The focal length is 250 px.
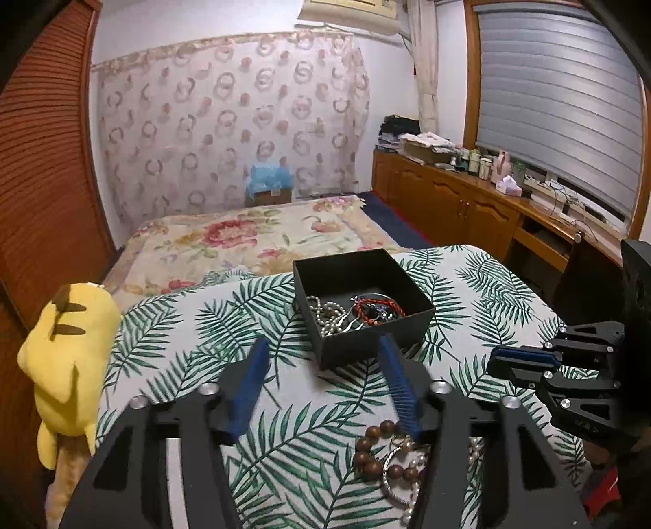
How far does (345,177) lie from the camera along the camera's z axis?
7.055 ft

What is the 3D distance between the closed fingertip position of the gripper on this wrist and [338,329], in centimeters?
15.2

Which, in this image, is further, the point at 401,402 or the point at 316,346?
the point at 316,346

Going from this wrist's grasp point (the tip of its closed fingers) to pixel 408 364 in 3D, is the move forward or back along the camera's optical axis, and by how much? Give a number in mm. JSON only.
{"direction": "back", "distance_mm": 37}

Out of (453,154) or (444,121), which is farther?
(444,121)

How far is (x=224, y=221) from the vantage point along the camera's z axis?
122.4 centimetres

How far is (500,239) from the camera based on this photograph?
45.37 inches

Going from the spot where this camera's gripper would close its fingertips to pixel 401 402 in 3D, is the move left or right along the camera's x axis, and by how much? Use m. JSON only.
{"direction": "right", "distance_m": 0.029}

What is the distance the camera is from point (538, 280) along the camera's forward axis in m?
1.214

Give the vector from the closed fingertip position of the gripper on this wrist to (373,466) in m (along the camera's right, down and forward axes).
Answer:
(0.038, 0.114, 0.022)

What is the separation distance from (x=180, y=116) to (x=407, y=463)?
2210 millimetres

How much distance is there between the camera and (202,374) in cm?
23.4

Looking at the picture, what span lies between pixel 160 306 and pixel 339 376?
0.272 m

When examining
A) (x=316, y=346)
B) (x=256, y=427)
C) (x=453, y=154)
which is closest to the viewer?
(x=256, y=427)

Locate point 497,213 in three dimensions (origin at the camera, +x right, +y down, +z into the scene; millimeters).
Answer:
(970, -356, 1138)

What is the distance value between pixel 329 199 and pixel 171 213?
137.0 cm

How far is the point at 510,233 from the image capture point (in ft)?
3.540

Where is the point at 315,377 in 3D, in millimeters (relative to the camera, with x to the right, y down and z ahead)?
(-10, 103, 242)

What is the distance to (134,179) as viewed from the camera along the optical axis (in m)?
1.490

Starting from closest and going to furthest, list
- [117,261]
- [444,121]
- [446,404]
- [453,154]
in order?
1. [446,404]
2. [117,261]
3. [453,154]
4. [444,121]

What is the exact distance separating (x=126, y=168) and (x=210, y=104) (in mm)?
855

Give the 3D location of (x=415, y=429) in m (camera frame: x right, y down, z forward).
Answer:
(0.028, 0.048, 0.064)

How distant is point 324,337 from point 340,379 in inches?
2.42

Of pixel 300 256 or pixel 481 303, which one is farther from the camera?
pixel 300 256

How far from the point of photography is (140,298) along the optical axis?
66.4 centimetres

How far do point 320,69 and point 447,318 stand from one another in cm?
216.6

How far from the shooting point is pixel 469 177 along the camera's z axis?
4.644 feet
